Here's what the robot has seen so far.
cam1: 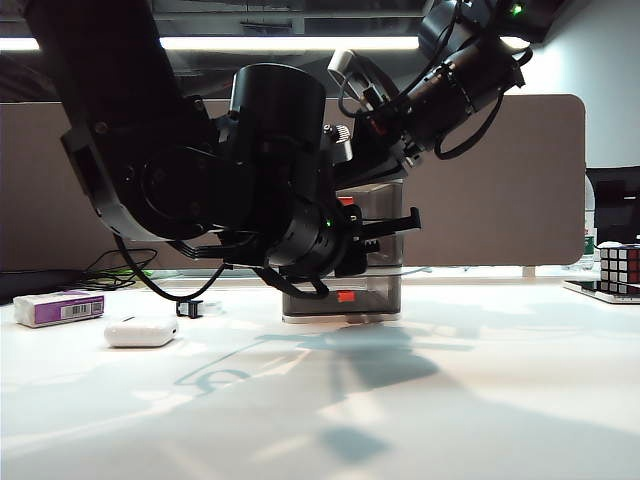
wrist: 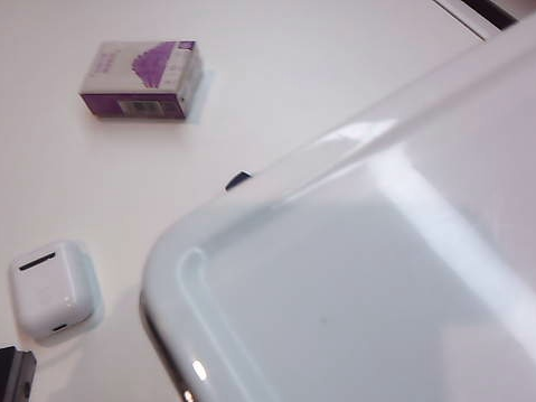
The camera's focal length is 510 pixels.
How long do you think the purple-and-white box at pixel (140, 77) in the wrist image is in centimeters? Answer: 8.2
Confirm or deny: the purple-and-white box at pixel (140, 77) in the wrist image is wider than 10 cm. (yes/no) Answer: No
